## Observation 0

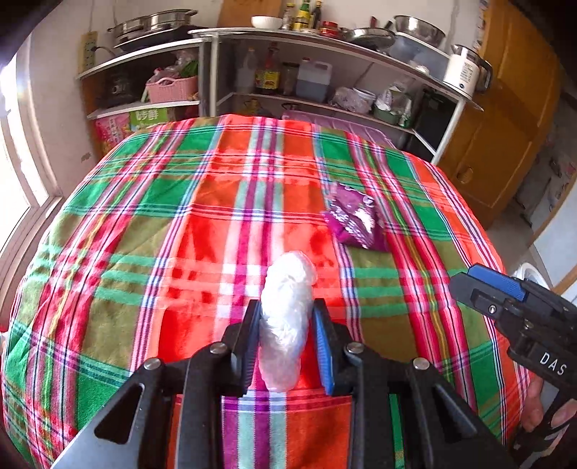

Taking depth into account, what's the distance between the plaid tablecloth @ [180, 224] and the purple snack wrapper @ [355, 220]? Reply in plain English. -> The actual distance between the plaid tablecloth @ [180, 224] and the purple snack wrapper @ [355, 220] is close to 5.3 inches.
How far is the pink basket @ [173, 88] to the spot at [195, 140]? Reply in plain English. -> In the real scene, the pink basket @ [173, 88] and the spot at [195, 140] are separated by 25.9 inches, point to point.
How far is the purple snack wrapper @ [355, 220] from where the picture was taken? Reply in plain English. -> The depth at the purple snack wrapper @ [355, 220] is 5.9 inches.
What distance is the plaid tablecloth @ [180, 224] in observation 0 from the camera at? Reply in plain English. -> From where the picture was taken, the plaid tablecloth @ [180, 224] in observation 0 is about 6.5 inches away.
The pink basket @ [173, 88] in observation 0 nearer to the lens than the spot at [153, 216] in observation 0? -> no
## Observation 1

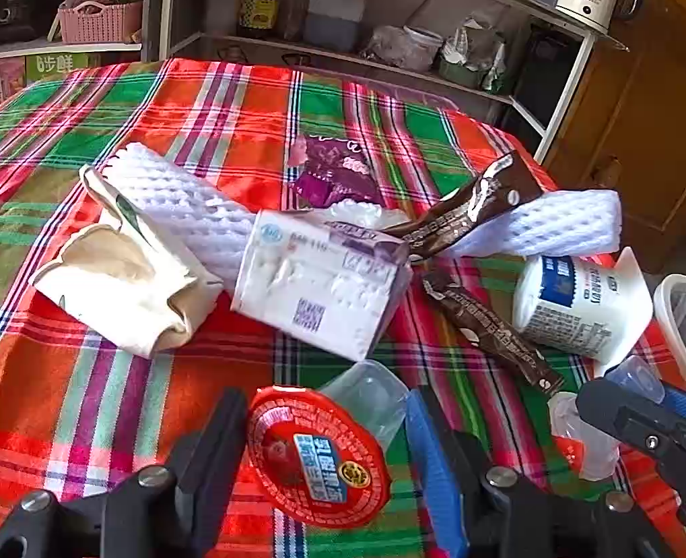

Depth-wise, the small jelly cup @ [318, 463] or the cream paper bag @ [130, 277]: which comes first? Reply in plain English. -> The nearer to the camera, of the small jelly cup @ [318, 463] and the cream paper bag @ [130, 277], is the small jelly cup.
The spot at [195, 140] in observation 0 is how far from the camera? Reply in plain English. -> From the lens, the spot at [195, 140] in observation 0 is about 10.0 inches away.
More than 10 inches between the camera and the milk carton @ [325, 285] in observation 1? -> no
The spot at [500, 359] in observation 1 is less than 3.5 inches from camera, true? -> no
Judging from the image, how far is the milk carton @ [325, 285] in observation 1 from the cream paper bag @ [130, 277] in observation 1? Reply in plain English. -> distance from the milk carton @ [325, 285] in observation 1 to the cream paper bag @ [130, 277] in observation 1 is roughly 3.0 inches
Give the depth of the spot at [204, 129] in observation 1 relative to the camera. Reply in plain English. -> From the look of it, the spot at [204, 129] in observation 1 is 11.8 inches from the camera.
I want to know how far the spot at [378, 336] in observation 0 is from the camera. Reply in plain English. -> Along the camera's viewing axis, the spot at [378, 336] in observation 0 is 5.2 inches out.
